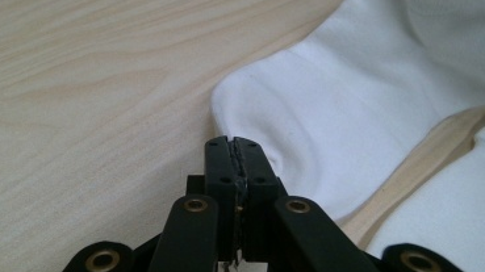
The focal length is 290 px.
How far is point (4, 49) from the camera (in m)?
0.138
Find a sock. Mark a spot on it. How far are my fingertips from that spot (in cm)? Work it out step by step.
Where the fingertips would meet: at (230, 166), depth ~ 11.4 cm
Sock: at (338, 103), depth ~ 13.7 cm
Forward = object depth - fingertip depth = 13.7 - 11.4 = 2.3 cm
Right of the fingertips ~ 5.4 cm
Down from the fingertips ~ -2.9 cm
Straight-line distance = sqrt(forward**2 + right**2 + down**2) = sqrt(2.3**2 + 5.4**2 + (-2.9)**2) = 6.5 cm
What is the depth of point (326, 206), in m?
0.106
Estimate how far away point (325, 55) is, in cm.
15.6
